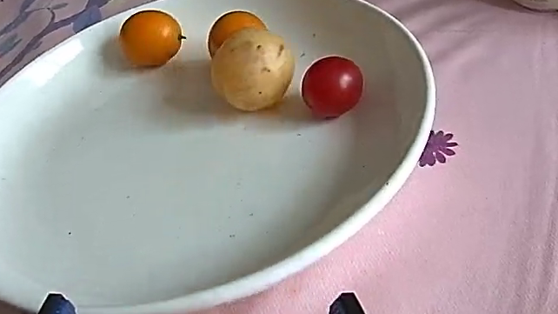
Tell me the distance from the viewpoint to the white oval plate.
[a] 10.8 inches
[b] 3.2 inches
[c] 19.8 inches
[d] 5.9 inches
[a] 10.8 inches

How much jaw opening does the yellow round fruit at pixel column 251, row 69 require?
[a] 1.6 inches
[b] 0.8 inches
[a] 1.6 inches

